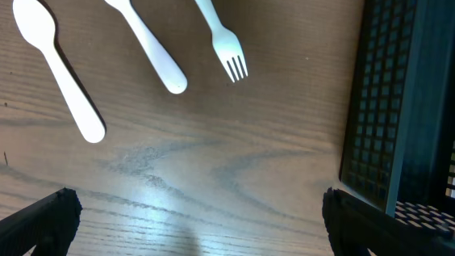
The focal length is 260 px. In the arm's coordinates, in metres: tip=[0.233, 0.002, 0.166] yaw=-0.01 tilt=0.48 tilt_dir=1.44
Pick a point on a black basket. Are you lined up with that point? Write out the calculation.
Black basket: at (396, 167)
Going straight down, the gripper lands at: (187, 147)
Gap right in the picture ≈ 0.159 m
Gap up in the picture ≈ -0.005 m
Picture right, in the arm's axes = (cos(yaw), sin(yaw)) = (cos(-0.01), sin(-0.01)) = (1.000, -0.010)
Picture up, in the arm's axes = (-sin(yaw), cos(yaw)) = (0.010, 1.000)
Move = gap right × picture right + gap up × picture up = 0.159 × (1.000, -0.010) + (-0.005) × (0.010, 1.000) = (0.159, -0.007) m
New position = tip + move = (0.233, 0.002) + (0.159, -0.007) = (0.392, -0.005) m
Length of the move = √(0.159² + (-0.007)²) = 0.159 m
Lined up (within 0.02 m)? 0.159 ≥ 0.02, so no
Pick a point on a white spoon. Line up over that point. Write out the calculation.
White spoon: at (34, 20)
Going straight down, the gripper lands at: (187, 147)
Gap right in the picture ≈ -0.157 m
Gap up in the picture ≈ 0.126 m
Picture right, in the arm's axes = (cos(yaw), sin(yaw)) = (cos(-0.01), sin(-0.01)) = (1.000, -0.010)
Picture up, in the arm's axes = (-sin(yaw), cos(yaw)) = (0.010, 1.000)
Move = gap right × picture right + gap up × picture up = -0.157 × (1.000, -0.010) + 0.126 × (0.010, 1.000) = (-0.156, 0.128) m
New position = tip + move = (0.233, 0.002) + (-0.156, 0.128) = (0.077, 0.130) m
Length of the move = √((-0.156)² + 0.128²) = 0.202 m
Lined up before moving (within 0.02 m)? 0.202 ≥ 0.02, so no
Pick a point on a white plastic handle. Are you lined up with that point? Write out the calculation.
White plastic handle: at (86, 118)
Going straight down, the gripper lands at: (187, 147)
Gap right in the picture ≈ -0.103 m
Gap up in the picture ≈ 0.029 m
Picture right, in the arm's axes = (cos(yaw), sin(yaw)) = (cos(-0.01), sin(-0.01)) = (1.000, -0.010)
Picture up, in the arm's axes = (-sin(yaw), cos(yaw)) = (0.010, 1.000)
Move = gap right × picture right + gap up × picture up = -0.103 × (1.000, -0.010) + 0.029 × (0.010, 1.000) = (-0.103, 0.030) m
New position = tip + move = (0.233, 0.002) + (-0.103, 0.030) = (0.130, 0.032) m
Length of the move = √((-0.103)² + 0.030²) = 0.107 m
Lined up (within 0.02 m)? 0.107 ≥ 0.02, so no
